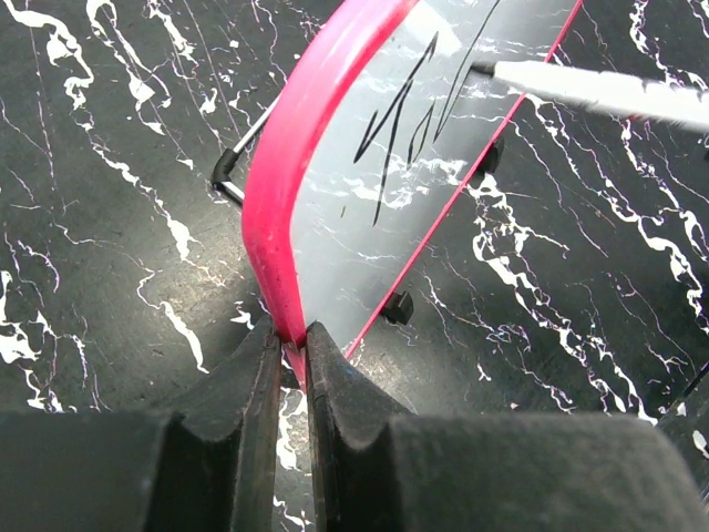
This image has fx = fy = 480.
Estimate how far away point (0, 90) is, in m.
0.314
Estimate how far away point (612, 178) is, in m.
0.420
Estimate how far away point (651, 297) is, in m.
0.408
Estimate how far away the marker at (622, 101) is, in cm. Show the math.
Real span ≈ 1.0 cm
Edge pixels: (620, 116), (627, 76)
Span in pixels = √((627 - 620)² + (116 - 76)²) = 41 px
Depth = focal length · real span / span in pixels = 480 · 1.0 / 41 = 11.7 cm
